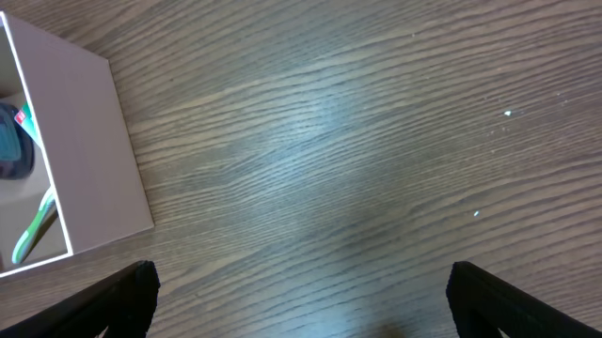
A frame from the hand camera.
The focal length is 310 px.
Operator: To point directly at the box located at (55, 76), which way does the arm need to shift in the wrist camera view, upward or downward?
(A) up
(B) down
Robot: A
Operator: Left or right of the gripper: the box?
(A) left
(B) right
Robot: A
